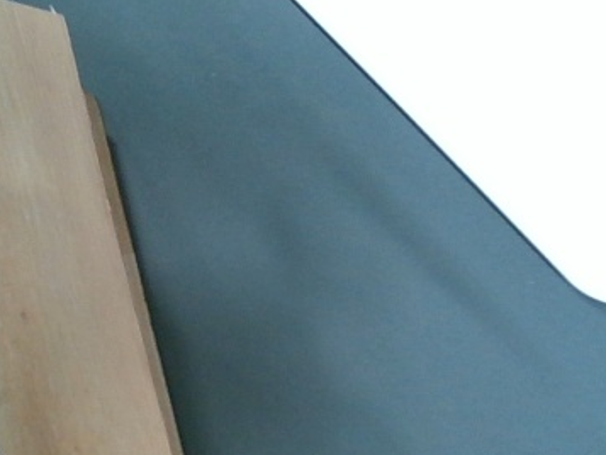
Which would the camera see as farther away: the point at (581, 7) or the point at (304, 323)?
Between the point at (304, 323) and the point at (581, 7), the one that lies farther from the camera is the point at (304, 323).
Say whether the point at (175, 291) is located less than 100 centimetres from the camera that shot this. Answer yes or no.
Yes
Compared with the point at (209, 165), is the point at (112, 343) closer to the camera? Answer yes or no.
Yes
